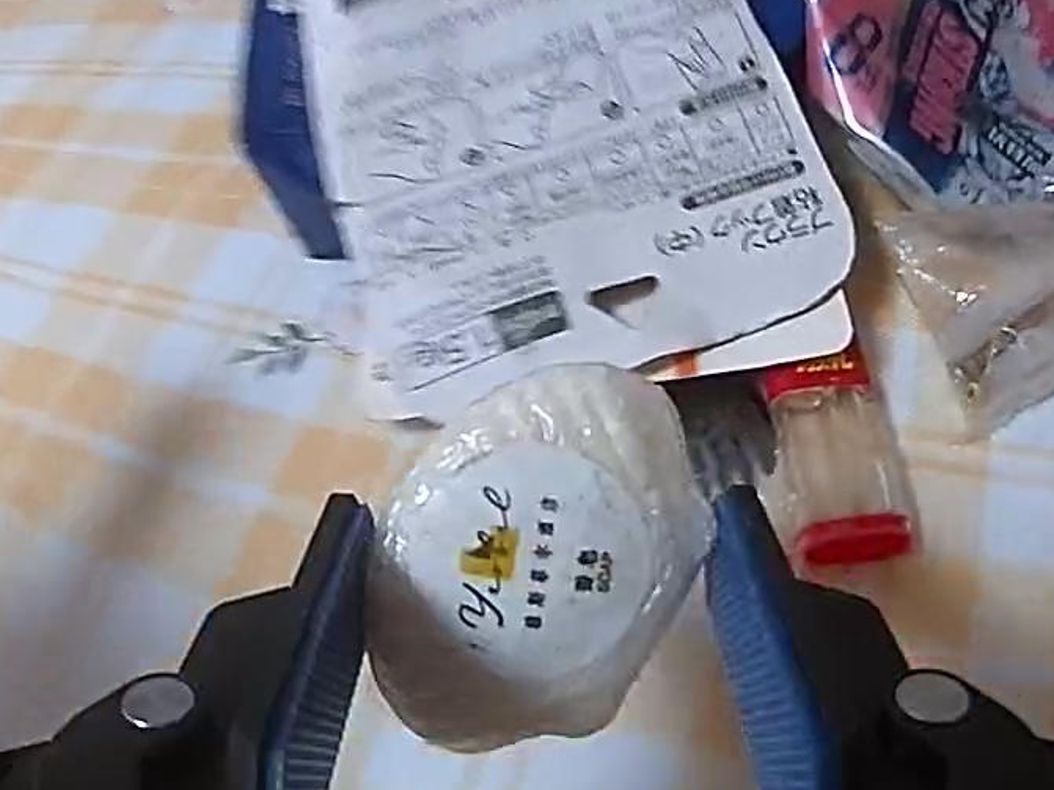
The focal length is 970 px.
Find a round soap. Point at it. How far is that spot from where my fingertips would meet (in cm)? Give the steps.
Where the fingertips would meet: at (551, 548), depth ~ 12.9 cm
Round soap: at (544, 539), depth ~ 11.0 cm
Forward = object depth - fingertip depth = 11.0 - 12.9 = -1.9 cm
Right of the fingertips ~ -0.1 cm
Down from the fingertips ~ -0.6 cm
Straight-line distance = sqrt(forward**2 + right**2 + down**2) = sqrt((-1.9)**2 + (-0.1)**2 + (-0.6)**2) = 2.0 cm
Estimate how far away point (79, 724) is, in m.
0.072
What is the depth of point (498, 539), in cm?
11.0
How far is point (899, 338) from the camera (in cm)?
21.3
